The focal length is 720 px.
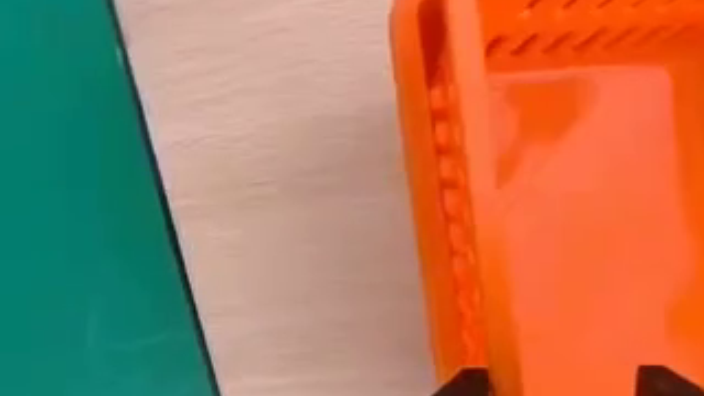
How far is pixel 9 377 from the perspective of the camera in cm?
23.5

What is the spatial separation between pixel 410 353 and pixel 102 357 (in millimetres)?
96

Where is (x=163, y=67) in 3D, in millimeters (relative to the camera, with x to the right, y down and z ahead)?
(-52, -36, 221)

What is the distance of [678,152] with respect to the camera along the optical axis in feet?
0.594

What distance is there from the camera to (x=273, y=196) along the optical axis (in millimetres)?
222

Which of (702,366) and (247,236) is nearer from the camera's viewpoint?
(702,366)

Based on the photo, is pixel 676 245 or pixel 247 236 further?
pixel 247 236

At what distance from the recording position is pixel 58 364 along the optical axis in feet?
0.775

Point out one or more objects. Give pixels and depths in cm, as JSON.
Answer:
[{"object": "bare board", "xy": [280, 161], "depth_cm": 22.2}]

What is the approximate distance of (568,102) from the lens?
0.178 meters

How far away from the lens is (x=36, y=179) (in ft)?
0.764

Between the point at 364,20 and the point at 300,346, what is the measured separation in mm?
101

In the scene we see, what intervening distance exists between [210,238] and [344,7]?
0.259ft

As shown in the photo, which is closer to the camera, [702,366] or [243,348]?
[702,366]

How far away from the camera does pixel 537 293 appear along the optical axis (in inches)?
7.11

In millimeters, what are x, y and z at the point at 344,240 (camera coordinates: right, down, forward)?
(-2, 13, 223)

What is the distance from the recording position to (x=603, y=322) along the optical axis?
0.182 m
